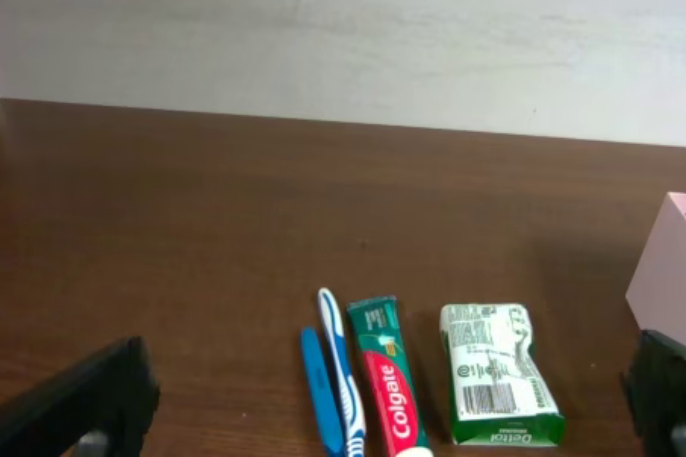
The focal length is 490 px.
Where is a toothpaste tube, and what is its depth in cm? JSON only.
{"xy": [371, 312], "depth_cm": 32.8}
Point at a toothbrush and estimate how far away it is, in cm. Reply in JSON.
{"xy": [355, 427], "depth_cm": 25.1}
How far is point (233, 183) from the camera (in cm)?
48.7
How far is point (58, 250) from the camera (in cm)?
38.4
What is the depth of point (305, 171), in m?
0.517
